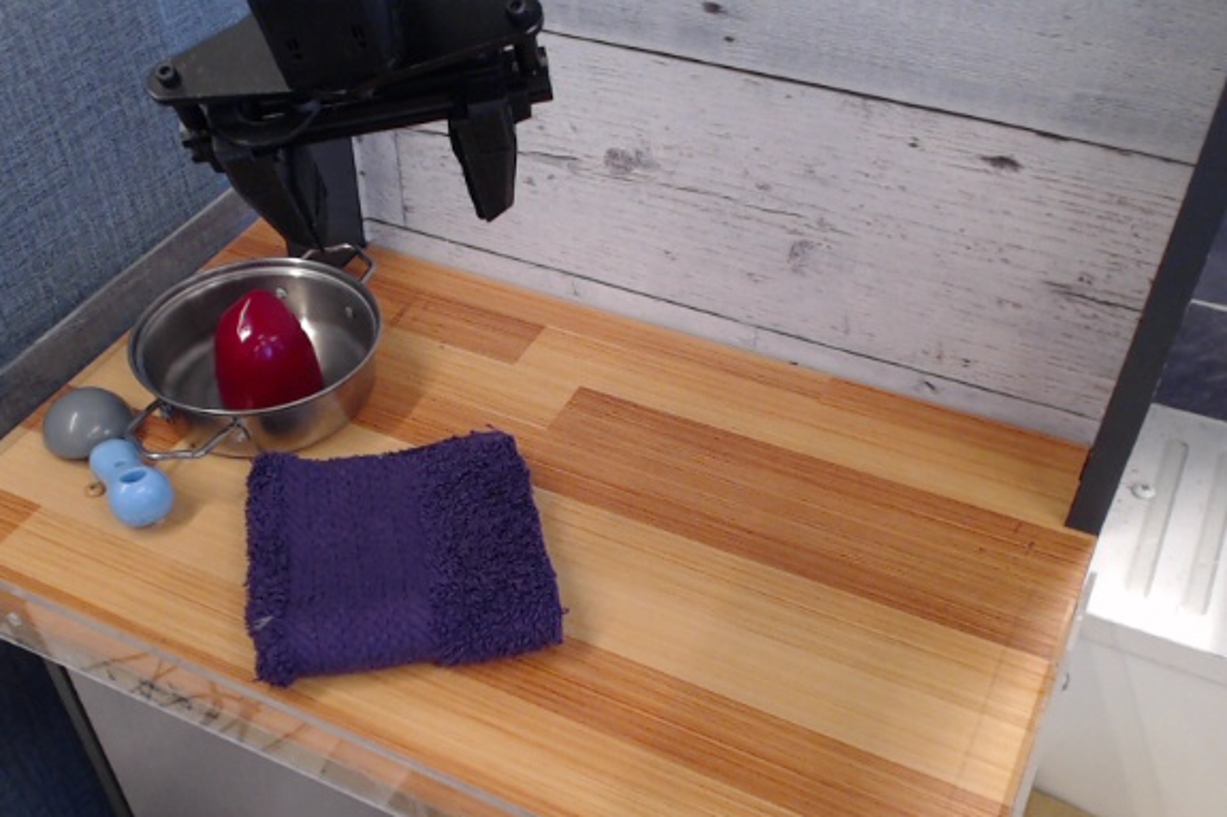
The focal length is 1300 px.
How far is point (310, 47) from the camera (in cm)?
31.7
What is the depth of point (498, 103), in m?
0.34
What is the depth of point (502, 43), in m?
0.33
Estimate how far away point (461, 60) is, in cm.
33.0
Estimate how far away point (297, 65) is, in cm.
32.2
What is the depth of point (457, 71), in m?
0.35
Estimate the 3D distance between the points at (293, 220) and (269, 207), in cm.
0.9
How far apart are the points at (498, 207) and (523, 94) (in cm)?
4.1
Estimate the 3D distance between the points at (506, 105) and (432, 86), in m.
0.02
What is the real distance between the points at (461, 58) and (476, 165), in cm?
3.6
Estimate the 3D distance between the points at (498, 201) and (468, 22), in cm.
5.8
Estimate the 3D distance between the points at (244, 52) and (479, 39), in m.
0.06
